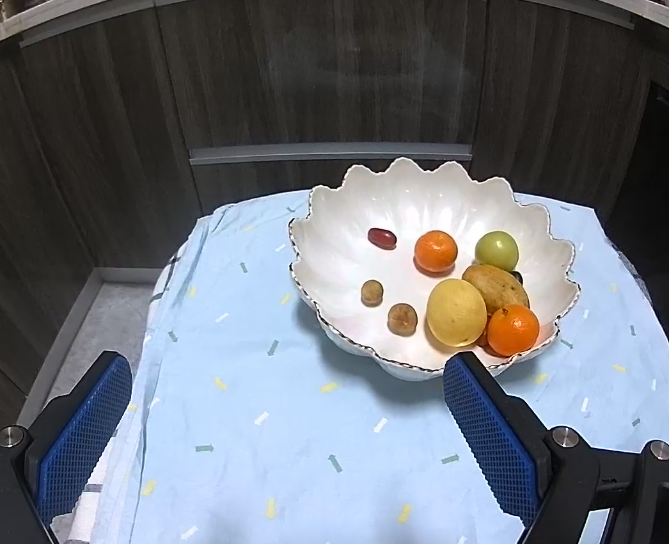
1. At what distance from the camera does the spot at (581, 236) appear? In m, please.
0.446m.
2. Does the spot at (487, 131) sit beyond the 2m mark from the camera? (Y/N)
N.
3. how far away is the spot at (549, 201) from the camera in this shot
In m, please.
0.499m.
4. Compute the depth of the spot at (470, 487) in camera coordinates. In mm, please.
257mm.
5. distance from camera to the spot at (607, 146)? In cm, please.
71.0cm.
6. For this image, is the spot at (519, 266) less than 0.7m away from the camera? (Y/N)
Y.
